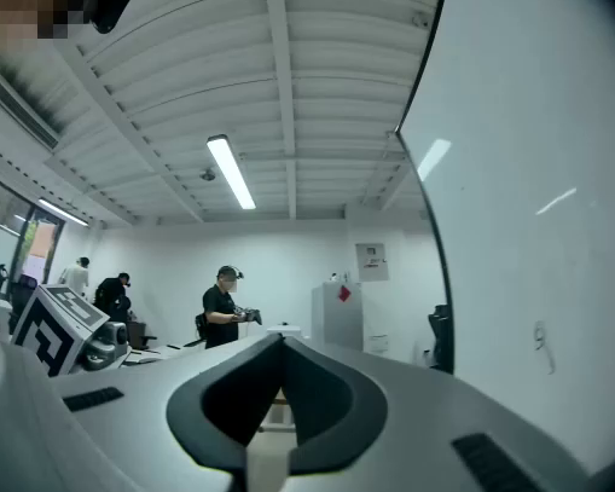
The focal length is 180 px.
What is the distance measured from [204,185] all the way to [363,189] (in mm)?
2127

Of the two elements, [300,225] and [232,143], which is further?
[300,225]

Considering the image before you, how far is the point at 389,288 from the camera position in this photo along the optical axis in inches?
82.80

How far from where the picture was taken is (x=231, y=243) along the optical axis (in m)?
2.612

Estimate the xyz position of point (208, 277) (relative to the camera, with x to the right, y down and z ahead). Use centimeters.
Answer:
(-144.5, 46.7, 242.9)

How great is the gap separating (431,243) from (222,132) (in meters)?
2.919

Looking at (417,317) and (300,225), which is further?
(300,225)

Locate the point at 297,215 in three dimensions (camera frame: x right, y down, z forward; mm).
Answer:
(-142, -457, 2739)

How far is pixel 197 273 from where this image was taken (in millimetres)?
2436

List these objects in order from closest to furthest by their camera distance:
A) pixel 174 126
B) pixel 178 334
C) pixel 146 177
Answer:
pixel 174 126 → pixel 146 177 → pixel 178 334

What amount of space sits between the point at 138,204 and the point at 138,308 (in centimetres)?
178.5

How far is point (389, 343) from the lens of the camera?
185.8 cm

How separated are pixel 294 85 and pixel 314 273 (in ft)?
6.920

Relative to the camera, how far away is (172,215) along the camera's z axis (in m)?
2.762

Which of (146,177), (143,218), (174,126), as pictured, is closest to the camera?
(174,126)

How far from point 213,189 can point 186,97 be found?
1290 mm

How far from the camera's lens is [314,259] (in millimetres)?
2549

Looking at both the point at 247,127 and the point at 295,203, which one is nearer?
the point at 247,127

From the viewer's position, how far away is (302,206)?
8.846 feet

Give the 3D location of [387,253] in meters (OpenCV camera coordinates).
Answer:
(1.017, 0.092, 2.268)

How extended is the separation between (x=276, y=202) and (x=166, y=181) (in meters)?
1.541

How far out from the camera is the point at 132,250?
2489 mm

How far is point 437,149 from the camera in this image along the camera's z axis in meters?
0.290
